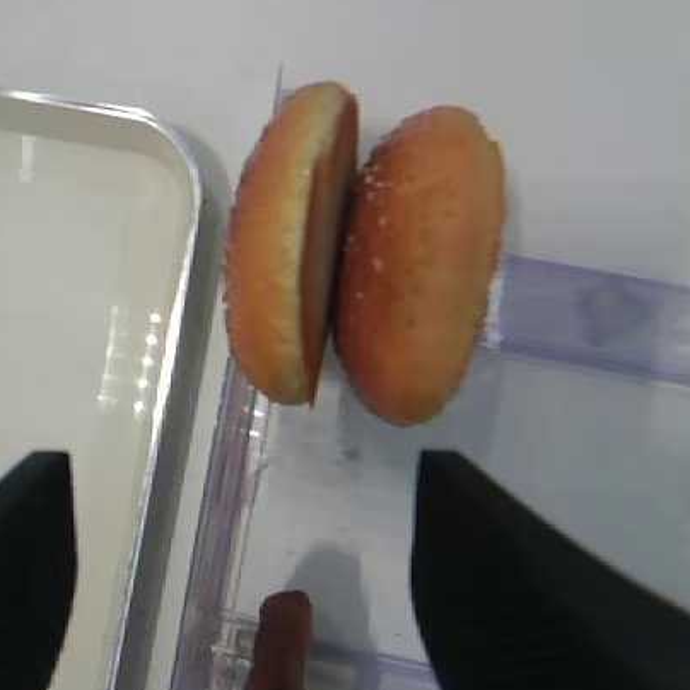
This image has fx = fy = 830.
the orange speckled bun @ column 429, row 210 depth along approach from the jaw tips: 9.7 cm
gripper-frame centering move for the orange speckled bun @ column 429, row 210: right 4.6 cm / up 2.1 cm
